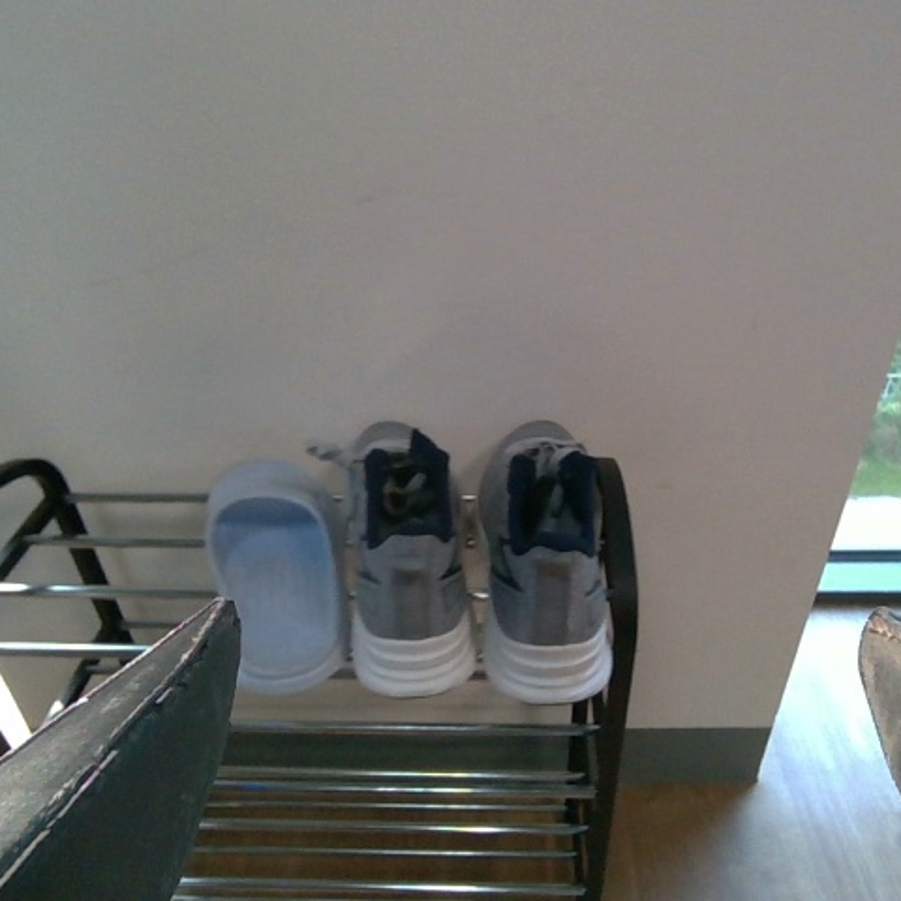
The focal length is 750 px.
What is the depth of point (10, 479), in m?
0.589
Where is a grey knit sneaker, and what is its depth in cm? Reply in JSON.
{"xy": [541, 505], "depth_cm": 49.7}
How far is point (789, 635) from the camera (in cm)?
78.5
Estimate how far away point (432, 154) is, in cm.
54.4
